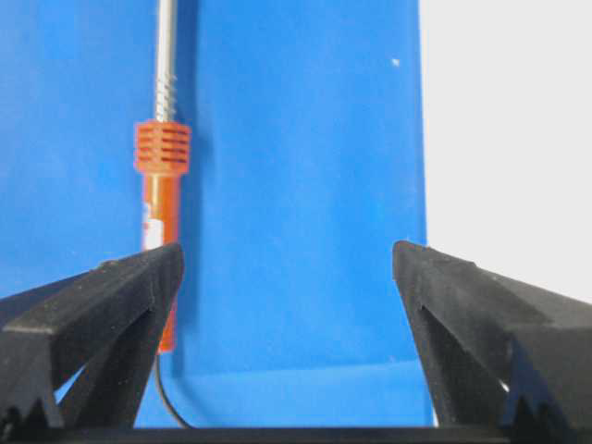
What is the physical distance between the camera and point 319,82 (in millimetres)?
297

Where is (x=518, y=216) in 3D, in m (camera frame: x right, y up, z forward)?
(0.115, 0.007, 0.306)

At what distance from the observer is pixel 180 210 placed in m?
0.296

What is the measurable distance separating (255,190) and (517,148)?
0.440ft

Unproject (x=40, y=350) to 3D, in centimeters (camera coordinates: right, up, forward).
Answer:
(-3.3, -1.6, 8.0)

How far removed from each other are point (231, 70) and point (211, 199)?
2.50 inches

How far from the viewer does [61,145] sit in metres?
0.290

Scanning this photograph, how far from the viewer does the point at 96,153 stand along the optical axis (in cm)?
29.2

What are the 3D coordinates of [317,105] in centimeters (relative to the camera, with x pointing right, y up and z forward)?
(1.3, 6.2, 29.7)

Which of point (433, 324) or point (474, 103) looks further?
point (474, 103)

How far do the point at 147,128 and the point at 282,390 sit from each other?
0.146 m

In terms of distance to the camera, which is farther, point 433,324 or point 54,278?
point 54,278

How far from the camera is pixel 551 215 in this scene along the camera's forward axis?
1.009 feet

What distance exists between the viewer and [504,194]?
0.305m

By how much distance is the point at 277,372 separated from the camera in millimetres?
303

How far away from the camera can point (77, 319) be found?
9.1 centimetres

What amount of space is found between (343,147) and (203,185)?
7.2 cm

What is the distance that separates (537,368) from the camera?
0.253 ft

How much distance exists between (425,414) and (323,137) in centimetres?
15.1

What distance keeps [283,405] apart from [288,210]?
0.099 m
